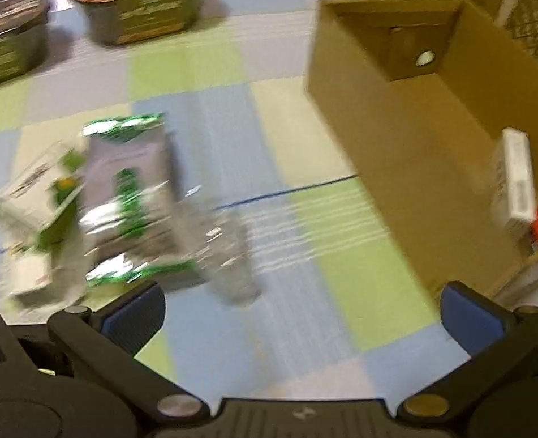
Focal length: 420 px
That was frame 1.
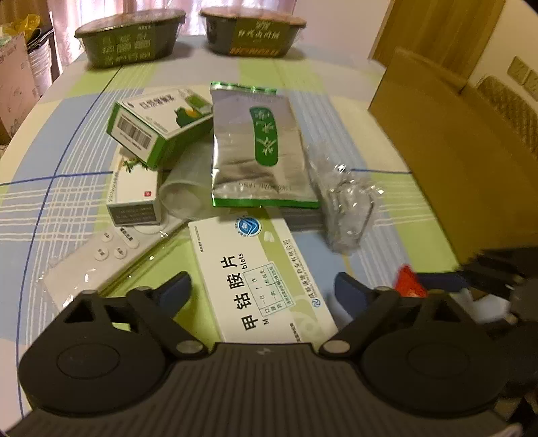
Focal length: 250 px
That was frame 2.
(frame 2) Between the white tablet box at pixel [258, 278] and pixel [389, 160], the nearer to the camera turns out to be the white tablet box at pixel [258, 278].
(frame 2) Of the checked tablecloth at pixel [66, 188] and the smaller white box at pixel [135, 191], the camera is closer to the smaller white box.
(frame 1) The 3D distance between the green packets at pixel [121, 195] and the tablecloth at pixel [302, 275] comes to 7 inches.
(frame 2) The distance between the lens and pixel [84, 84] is 12 inches.
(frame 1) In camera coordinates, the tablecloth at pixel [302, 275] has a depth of 14 inches.
